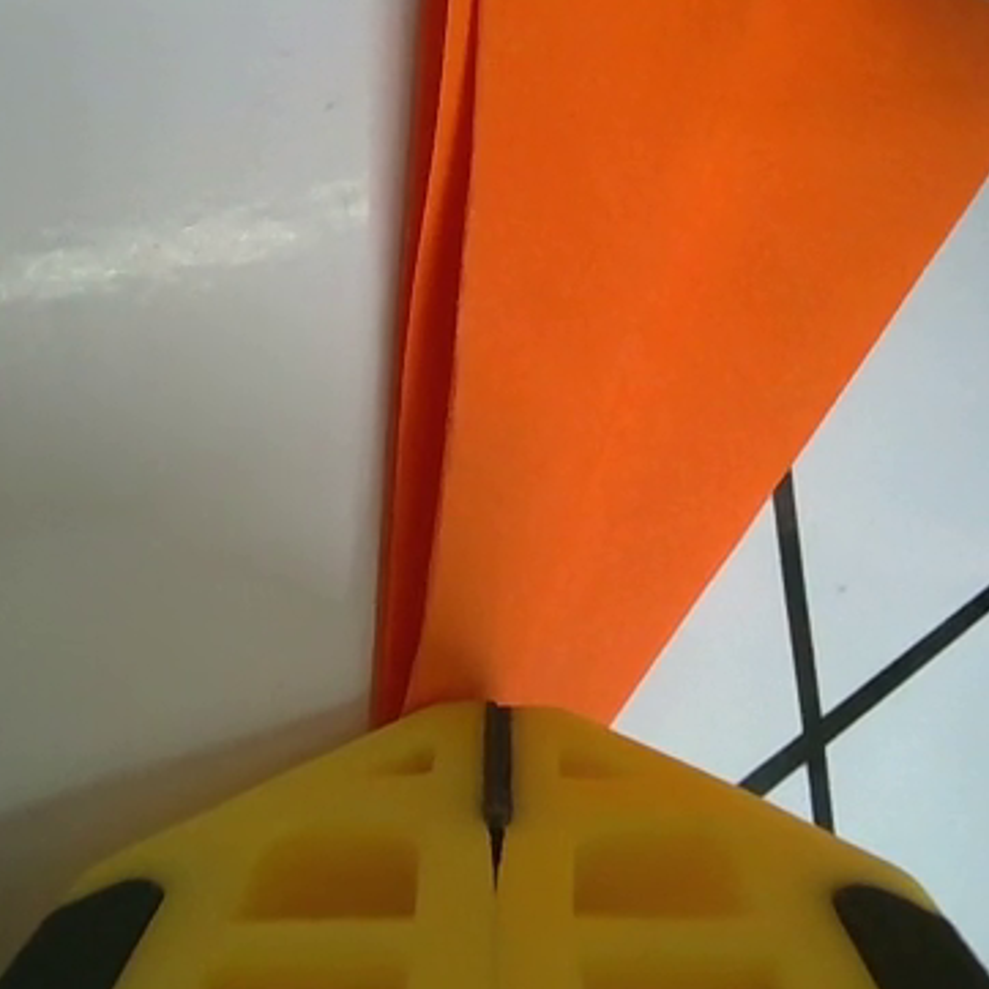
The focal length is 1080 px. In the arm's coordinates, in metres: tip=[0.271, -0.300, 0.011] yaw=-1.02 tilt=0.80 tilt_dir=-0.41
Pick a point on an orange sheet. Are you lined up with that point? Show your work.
Orange sheet: at (725, 124)
Going straight down, the gripper lands at: (464, 747)
Gap right in the image ≈ 0.033 m
Gap up in the image ≈ 0.060 m
Image right, in the arm's axes = (cos(yaw), sin(yaw)) = (cos(-1.02), sin(-1.02)) = (0.523, -0.852)
Image up, in the arm's axes = (-sin(yaw), cos(yaw)) = (0.852, 0.523)
Move = gap right × image right + gap up × image up = 0.033 × (0.523, -0.852) + 0.060 × (0.852, 0.523) = (0.068, 0.003) m
Goal = tip + move = (0.271, -0.300) + (0.068, 0.003) = (0.339, -0.297) m
Distance to move = √(0.068² + 0.003²) = 0.068 m
Lined up (within 0.02 m)? 0.068 ≥ 0.02, so no
